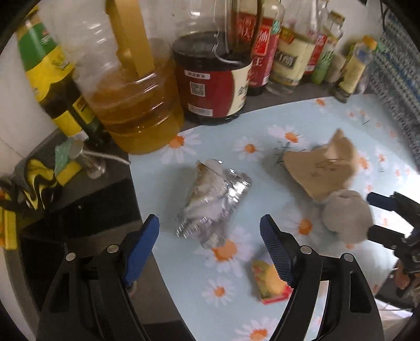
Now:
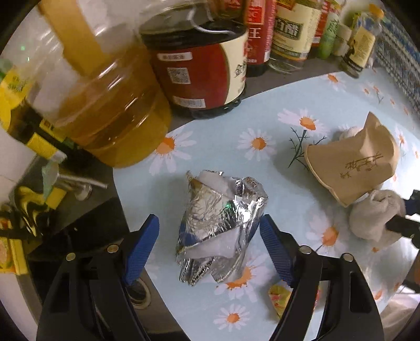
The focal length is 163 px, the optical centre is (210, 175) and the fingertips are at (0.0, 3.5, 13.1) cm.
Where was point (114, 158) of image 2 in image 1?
[131, 145]
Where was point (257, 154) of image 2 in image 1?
[248, 156]
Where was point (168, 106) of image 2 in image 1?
[182, 111]
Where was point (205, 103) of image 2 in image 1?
[212, 113]
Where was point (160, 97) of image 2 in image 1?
[178, 103]
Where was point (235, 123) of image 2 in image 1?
[233, 131]
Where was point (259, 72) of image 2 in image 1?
[257, 92]
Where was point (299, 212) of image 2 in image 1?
[280, 205]
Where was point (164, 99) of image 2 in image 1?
[180, 106]
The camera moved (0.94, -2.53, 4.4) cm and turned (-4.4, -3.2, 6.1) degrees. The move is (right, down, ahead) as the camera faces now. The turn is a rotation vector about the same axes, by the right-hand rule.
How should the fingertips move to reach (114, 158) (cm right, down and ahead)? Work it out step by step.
In image 1: (131, 145)
Lens distortion: too large to triangulate
Estimated depth ≈ 15.2 cm
Right of the camera ≈ -10.4 cm
Down from the camera ≈ -1.9 cm
Offset = (right, down, depth) - fingertips = (-10.4, -1.9, 15.2) - (0.0, 3.5, 13.1) = (-10.4, -5.4, 2.1) cm
Would closing now pinch that exact spot? no
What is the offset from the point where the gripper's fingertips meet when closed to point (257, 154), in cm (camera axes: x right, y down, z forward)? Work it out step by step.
In image 1: (248, 156)
Lens distortion: small
Corrected for the turn = (248, 156) rotated by (4.4, 3.2, -6.1) degrees = (255, 138)
Shift in y = 138 - 154 = -16 px
Pixels from centre = 138 - 175 = -37 px
Depth = (focal length * move down - pixels from centre * move ahead) / shift = (163 * (-2.53) - (-37) * 4.4) / (-16) = (-412.39 - (-162.8)) / (-16) = -249.59 / (-16) = 15.6 cm
Right of the camera ≈ 4.7 cm
Down from the camera ≈ -2.1 cm
Offset = (right, down, depth) - fingertips = (4.7, -2.1, 15.6) - (0.0, 3.5, 13.1) = (4.7, -5.6, 2.5) cm
Would closing now pinch that exact spot? no
